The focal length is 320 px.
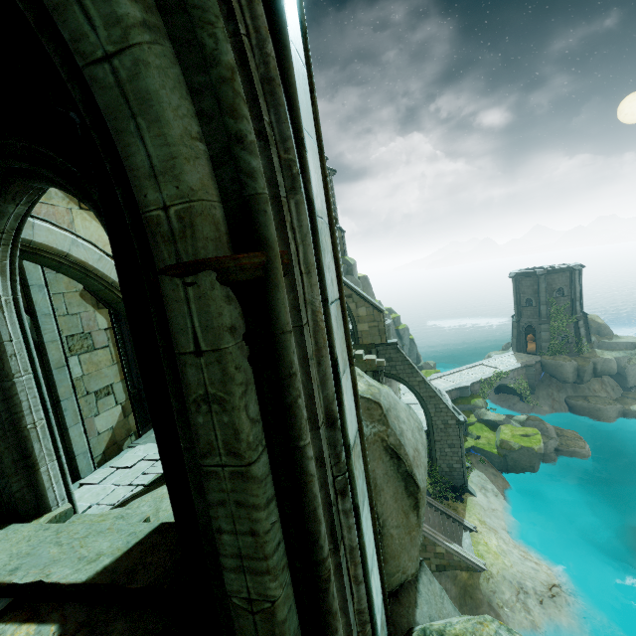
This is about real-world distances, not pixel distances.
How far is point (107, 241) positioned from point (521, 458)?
29.7 m

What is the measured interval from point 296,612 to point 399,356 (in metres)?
21.3

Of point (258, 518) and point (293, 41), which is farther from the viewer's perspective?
point (293, 41)

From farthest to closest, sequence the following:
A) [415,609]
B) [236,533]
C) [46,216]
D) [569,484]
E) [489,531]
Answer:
[569,484] > [489,531] > [46,216] > [415,609] > [236,533]

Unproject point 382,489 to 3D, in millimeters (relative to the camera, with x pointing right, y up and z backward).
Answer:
(615, -1646, -3053)

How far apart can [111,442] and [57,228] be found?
26.7 ft

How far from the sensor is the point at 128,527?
13.2 ft

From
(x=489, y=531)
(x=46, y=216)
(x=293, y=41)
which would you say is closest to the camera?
(x=293, y=41)

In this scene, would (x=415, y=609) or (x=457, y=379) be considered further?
(x=457, y=379)

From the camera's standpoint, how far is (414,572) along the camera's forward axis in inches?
124

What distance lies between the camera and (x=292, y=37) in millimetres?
1777

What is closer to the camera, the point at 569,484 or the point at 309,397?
the point at 309,397

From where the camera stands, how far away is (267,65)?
139 centimetres

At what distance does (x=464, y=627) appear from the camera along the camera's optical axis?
2.56 meters

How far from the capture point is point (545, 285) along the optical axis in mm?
35344

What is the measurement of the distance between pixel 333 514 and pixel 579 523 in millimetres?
30595

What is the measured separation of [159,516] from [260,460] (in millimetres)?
4389

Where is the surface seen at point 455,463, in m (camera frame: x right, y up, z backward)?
(9.70, -10.27, -22.42)

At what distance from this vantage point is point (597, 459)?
28.5 m

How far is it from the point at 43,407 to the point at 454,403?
32.0m

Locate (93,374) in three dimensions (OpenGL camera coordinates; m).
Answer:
(-7.47, -1.87, -10.60)

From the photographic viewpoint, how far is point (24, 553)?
12.7 feet

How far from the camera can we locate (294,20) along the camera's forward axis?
1870 millimetres
